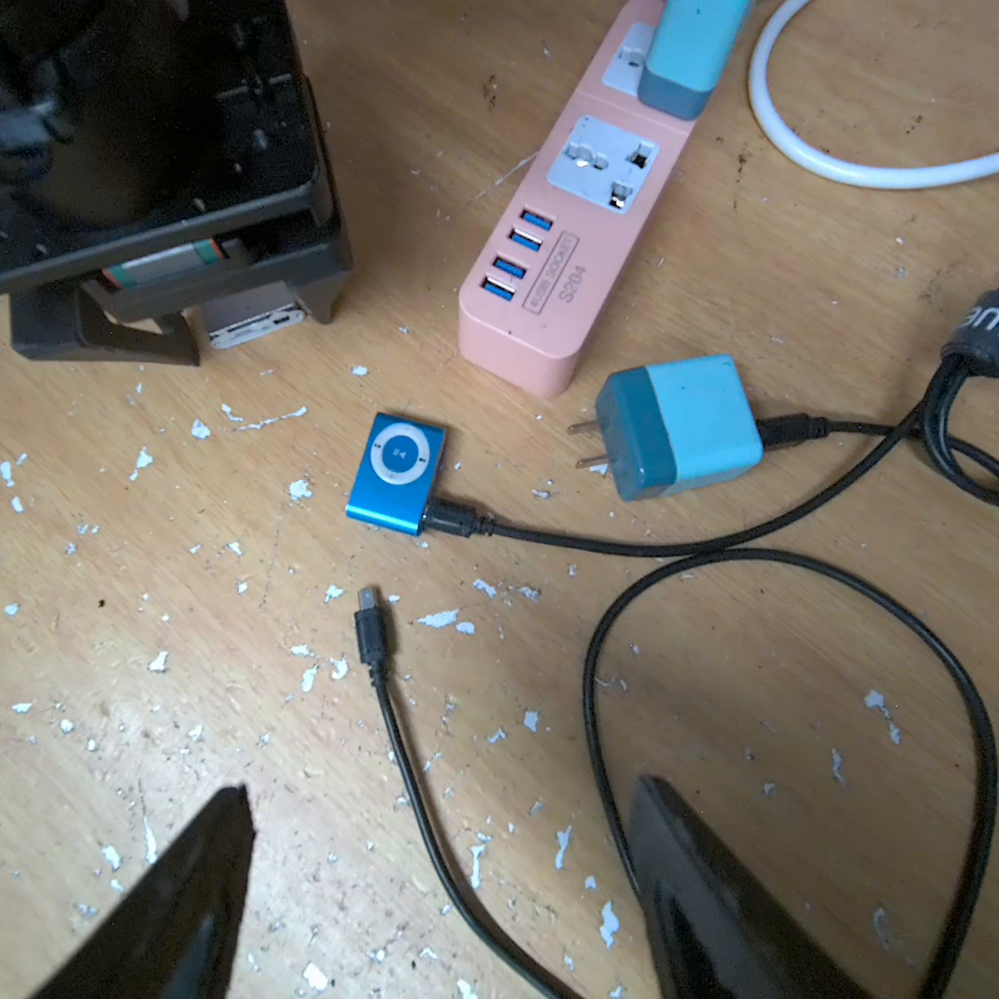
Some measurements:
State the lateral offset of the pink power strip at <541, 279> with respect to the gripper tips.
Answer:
right 0.040 metres
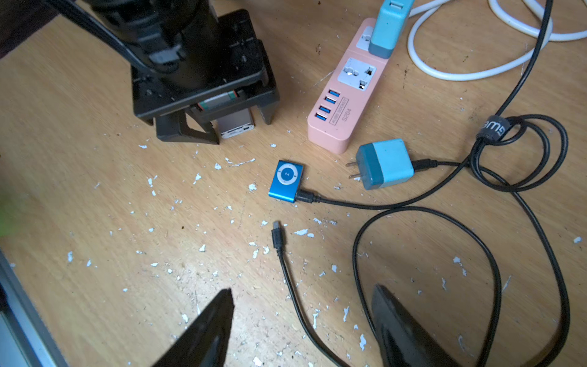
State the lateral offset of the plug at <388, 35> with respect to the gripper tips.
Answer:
right 0.089 metres
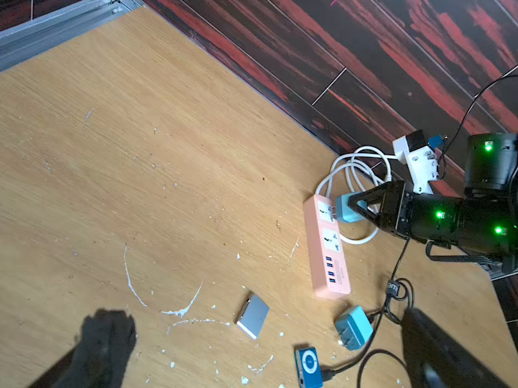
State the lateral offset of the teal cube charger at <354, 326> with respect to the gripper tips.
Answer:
right 0.131 metres
